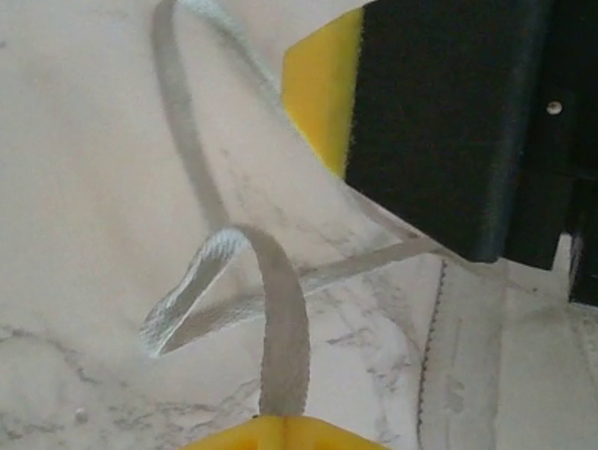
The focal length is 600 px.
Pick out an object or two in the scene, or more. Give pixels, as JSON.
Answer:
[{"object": "flat white lace", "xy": [282, 311]}]

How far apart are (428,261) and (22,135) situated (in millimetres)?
195

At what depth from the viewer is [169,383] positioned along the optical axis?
0.583 ft

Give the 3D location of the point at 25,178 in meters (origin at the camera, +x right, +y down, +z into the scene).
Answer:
(-0.071, -0.012, 0.154)

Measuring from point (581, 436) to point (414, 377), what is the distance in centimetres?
7.3

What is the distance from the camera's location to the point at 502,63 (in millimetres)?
112

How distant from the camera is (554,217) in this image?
0.387ft

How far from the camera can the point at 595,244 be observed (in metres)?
0.115

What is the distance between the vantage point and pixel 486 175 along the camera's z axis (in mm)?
117

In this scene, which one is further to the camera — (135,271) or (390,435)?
(390,435)

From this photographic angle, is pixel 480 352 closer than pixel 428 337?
Yes

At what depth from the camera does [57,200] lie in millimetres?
160

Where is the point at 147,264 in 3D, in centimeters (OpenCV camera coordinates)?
(-4.5, 1.2, 17.8)

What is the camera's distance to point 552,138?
0.377 feet

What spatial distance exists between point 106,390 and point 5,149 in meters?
0.070

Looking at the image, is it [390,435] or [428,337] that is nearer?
[390,435]

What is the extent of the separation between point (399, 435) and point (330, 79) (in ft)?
0.599

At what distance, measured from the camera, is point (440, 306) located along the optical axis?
29.0 centimetres
